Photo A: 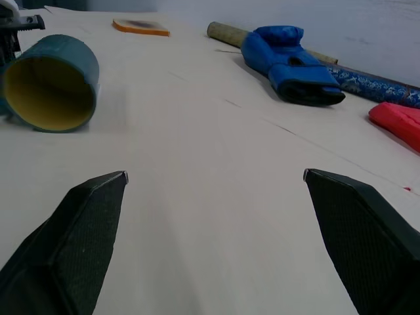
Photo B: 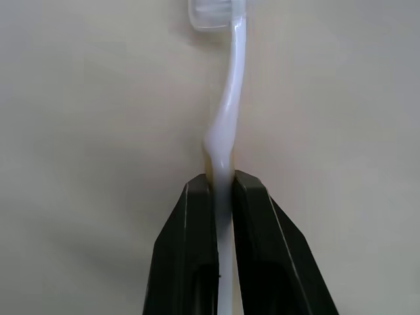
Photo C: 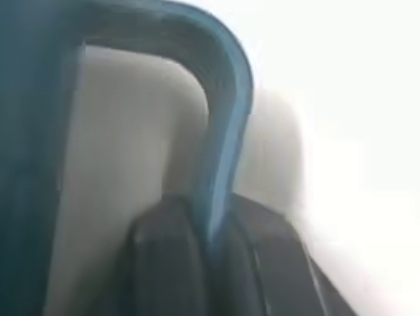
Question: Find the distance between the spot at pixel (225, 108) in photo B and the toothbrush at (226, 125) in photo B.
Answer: 6 mm.

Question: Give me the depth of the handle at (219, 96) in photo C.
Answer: 91 mm.

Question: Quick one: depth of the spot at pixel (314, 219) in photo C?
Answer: 108 mm.

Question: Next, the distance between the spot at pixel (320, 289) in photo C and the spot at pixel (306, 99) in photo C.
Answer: 51 mm.

